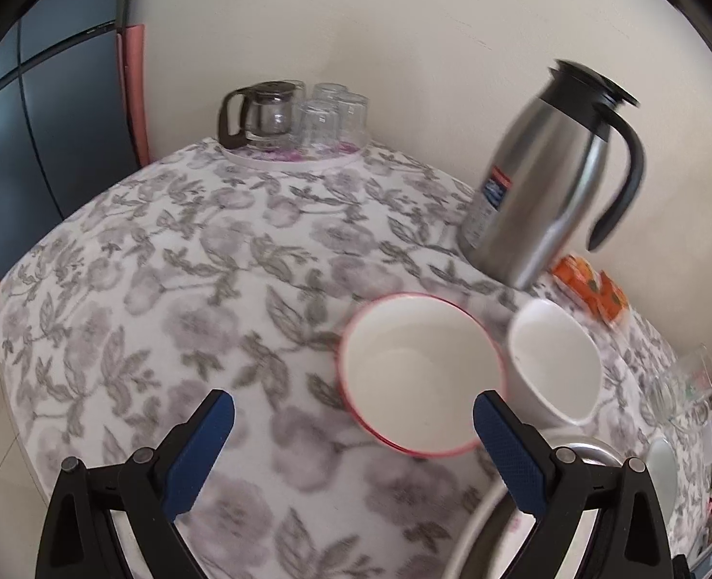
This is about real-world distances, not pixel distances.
Euclidean distance the spot at pixel (107, 328) to the spot at pixel (298, 337): 8 in
camera range to the spot at pixel (332, 141): 17 in
the spot at pixel (165, 363) observed depth: 8 in
real distance the spot at pixel (439, 434) to the spot at pixel (332, 141): 17 in
distance between the spot at pixel (451, 378) and the spot at pixel (315, 64): 25 in
sensor-to-spot at pixel (439, 434) distance: 8 in
